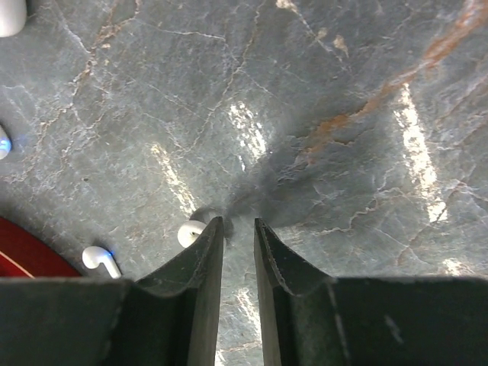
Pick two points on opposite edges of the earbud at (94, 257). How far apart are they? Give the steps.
True span ≈ 2.6 cm
Opposite edges: (82, 252), (117, 267)
Span in pixels = √((117 - 82)² + (267 - 252)²) = 38 px
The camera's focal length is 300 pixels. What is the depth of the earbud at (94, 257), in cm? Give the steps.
Distance = focal length · true span / span in pixels = 300 · 2.6 / 38 = 20.5 cm
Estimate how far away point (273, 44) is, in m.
0.115
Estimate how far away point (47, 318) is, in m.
0.031
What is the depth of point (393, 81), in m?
0.107
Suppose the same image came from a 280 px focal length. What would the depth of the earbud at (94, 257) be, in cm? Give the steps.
Distance = focal length · true span / span in pixels = 280 · 2.6 / 38 = 19.2 cm
